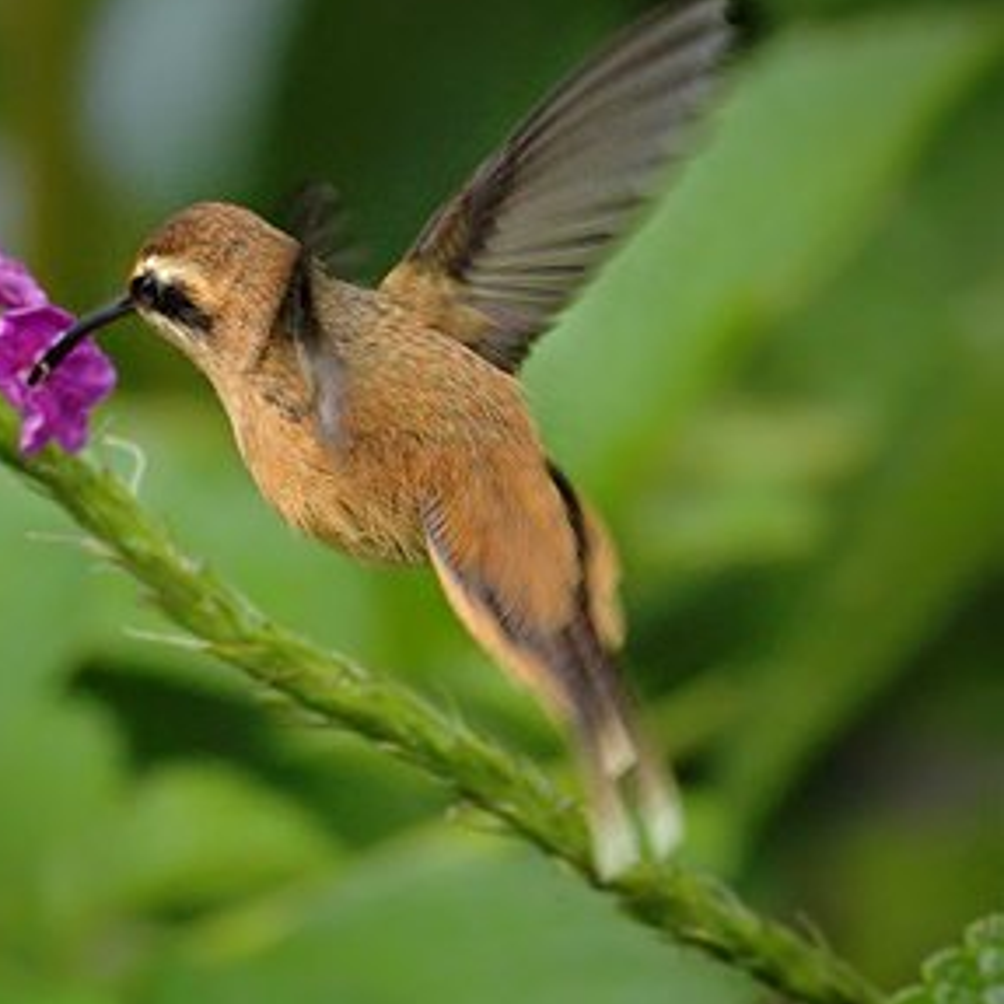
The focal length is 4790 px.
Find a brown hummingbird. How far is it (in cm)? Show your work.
Position in the image: (453, 393)
Edges: (439, 211), (606, 876)
Size in the image = sqrt((606 - 439)^2 + (876 - 211)^2) = 686 px
Physical size: about 5.8 cm
Depth = focal length * physical size / size in the image = 4790 * 5.8 / 686 = 40.5 cm
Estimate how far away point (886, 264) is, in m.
0.799
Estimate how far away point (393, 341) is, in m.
0.416
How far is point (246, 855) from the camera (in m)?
0.577
